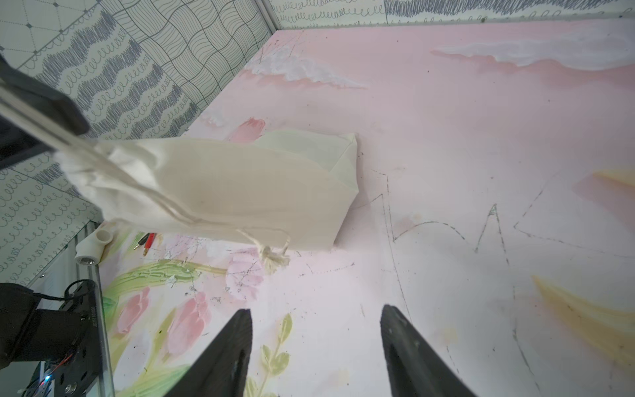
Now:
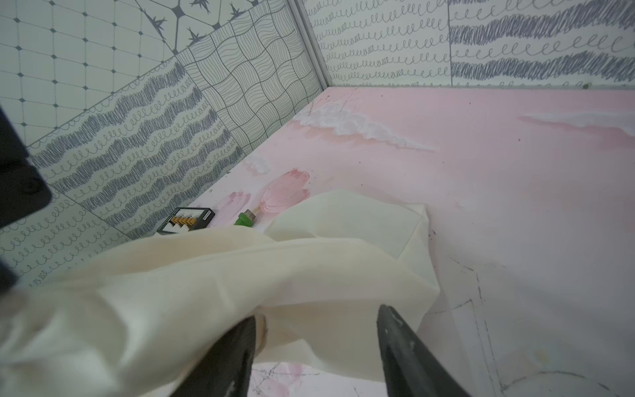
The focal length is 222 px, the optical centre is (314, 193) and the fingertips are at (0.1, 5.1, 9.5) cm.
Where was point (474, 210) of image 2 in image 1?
[391, 132]
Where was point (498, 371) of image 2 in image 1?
[393, 231]
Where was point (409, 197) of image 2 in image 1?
[345, 129]
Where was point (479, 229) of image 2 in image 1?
[392, 145]
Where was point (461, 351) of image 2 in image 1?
[373, 225]
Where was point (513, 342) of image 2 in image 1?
[403, 213]
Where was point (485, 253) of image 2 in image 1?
[394, 162]
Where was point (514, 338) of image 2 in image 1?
[404, 211]
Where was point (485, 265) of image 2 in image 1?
[393, 170]
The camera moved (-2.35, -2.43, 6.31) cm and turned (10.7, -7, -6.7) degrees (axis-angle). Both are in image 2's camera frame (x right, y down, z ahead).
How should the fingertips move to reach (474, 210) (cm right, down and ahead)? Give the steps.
Match in image 1: (391, 132)
Lens distortion: small
Without the rotation = (391, 132) rotated by (-10.7, 7, 6.7) degrees = (424, 184)
Disparity in x = 424 - 474 = -50 px
Pixels from centre = 424 - 314 = 110 px
Depth = (focal length × move right - pixels from centre × move ahead) / disparity = (222 × (-2.35) - 110 × 6.31) / (-50) = (-521.7 - 694.1) / (-50) = -1215.8 / (-50) = 24.3 cm
Right of the camera ≈ 17.5 cm
Down from the camera ≈ 1.7 cm
From the fingertips = (right, down, depth) - fingertips = (17.5, 1.7, 24.3) - (0.1, 5.1, 9.5) = (17.4, -3.4, 14.8) cm
Between the fingers? no
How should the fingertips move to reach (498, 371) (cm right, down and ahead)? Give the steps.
Match in image 1: (393, 231)
Lens distortion: small, but non-square pixels can throw off triangulation
Estimated depth ≈ 15.9 cm
Right of the camera ≈ 13.2 cm
Down from the camera ≈ 11.9 cm
From the fingertips = (right, down, depth) - fingertips = (13.2, 11.9, 15.9) - (0.1, 5.1, 9.5) = (13.1, 6.8, 6.4) cm
Between the fingers? no
